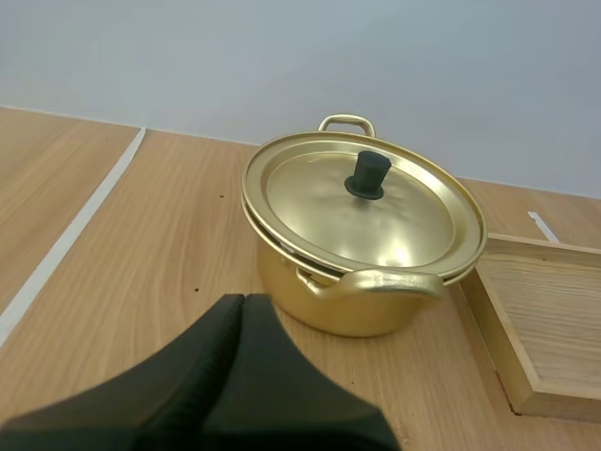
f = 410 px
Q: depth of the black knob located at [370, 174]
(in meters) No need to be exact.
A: I'd say 0.27 meters.
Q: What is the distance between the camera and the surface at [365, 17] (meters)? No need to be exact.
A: It's about 0.40 meters away.
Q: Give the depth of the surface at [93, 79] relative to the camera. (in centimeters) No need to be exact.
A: 44 centimeters.
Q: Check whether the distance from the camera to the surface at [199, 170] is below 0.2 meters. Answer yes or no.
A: no
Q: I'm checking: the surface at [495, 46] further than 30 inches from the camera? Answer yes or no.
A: no
